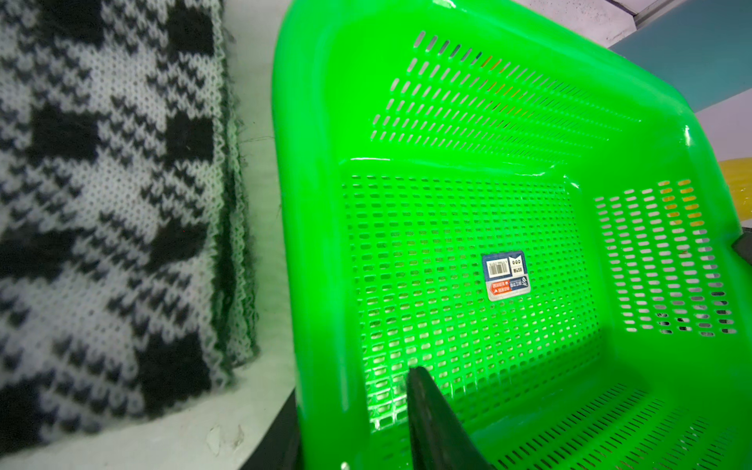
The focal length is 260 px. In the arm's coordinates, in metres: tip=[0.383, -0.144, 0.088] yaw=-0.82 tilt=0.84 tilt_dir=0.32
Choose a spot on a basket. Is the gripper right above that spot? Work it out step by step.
Basket: at (310, 204)
Spot straight below the gripper: (321, 352)
Gap right in the picture ≈ -0.031 m
Gap up in the picture ≈ 0.049 m
Picture right, in the arm's axes = (cos(yaw), sin(yaw)) = (cos(-0.82), sin(-0.82)) = (0.682, -0.731)
Picture up, in the arm's axes = (-sin(yaw), cos(yaw)) = (0.731, 0.682)
Move = gap right × picture right + gap up × picture up = -0.031 × (0.682, -0.731) + 0.049 × (0.731, 0.682) = (0.015, 0.056) m
Target = tip + move = (0.383, -0.144) + (0.015, 0.056) = (0.398, -0.088) m
Length of the move = √(0.015² + 0.056²) = 0.058 m
Lined up (within 0.02 m)? 0.058 ≥ 0.02, so no
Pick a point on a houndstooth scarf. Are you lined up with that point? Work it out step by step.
Houndstooth scarf: at (102, 204)
Spot straight below the gripper: (321, 352)
Gap right in the picture ≈ -0.093 m
Gap up in the picture ≈ 0.056 m
Picture right, in the arm's axes = (cos(yaw), sin(yaw)) = (cos(-0.82), sin(-0.82)) = (0.682, -0.731)
Picture up, in the arm's axes = (-sin(yaw), cos(yaw)) = (0.731, 0.682)
Move = gap right × picture right + gap up × picture up = -0.093 × (0.682, -0.731) + 0.056 × (0.731, 0.682) = (-0.022, 0.106) m
Target = tip + move = (0.383, -0.144) + (-0.022, 0.106) = (0.361, -0.038) m
Length of the move = √((-0.022)² + 0.106²) = 0.108 m
Lined up (within 0.02 m)? 0.108 ≥ 0.02, so no
